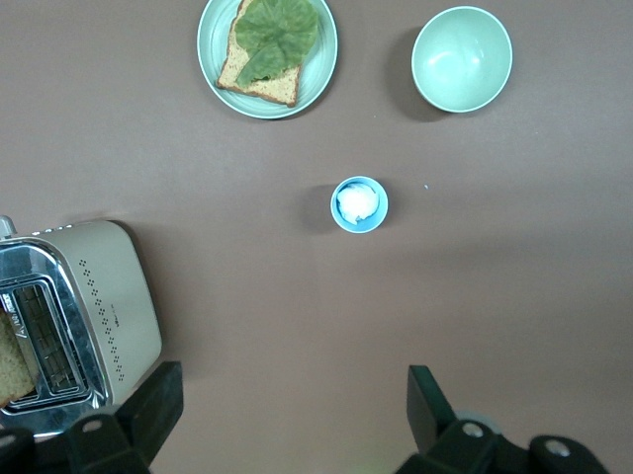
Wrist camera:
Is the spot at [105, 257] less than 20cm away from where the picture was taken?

no

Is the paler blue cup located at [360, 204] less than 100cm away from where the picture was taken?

yes

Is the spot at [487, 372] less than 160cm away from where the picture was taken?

yes

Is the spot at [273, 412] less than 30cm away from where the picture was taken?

no

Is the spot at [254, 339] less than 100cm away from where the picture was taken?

yes

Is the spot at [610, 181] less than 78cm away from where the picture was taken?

yes

